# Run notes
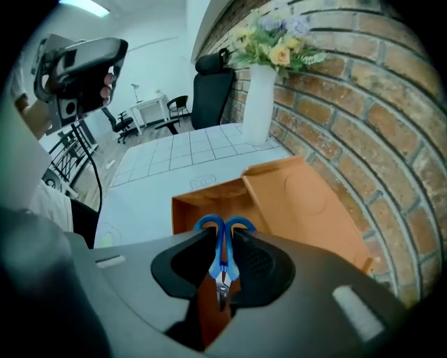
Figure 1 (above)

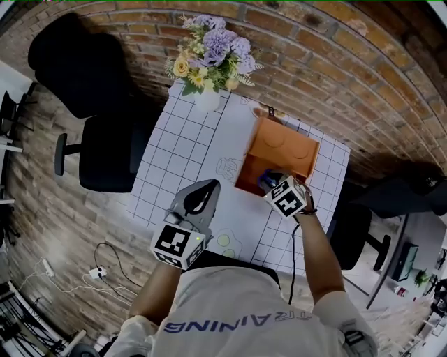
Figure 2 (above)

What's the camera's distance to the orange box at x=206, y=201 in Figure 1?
197 millimetres
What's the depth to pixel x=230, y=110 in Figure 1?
700 millimetres
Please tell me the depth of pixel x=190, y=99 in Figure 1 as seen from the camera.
2361 millimetres
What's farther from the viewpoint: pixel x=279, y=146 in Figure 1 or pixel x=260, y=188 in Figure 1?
Pixel x=279, y=146 in Figure 1
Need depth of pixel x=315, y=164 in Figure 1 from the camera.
229 millimetres
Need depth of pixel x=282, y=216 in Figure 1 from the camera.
134 millimetres
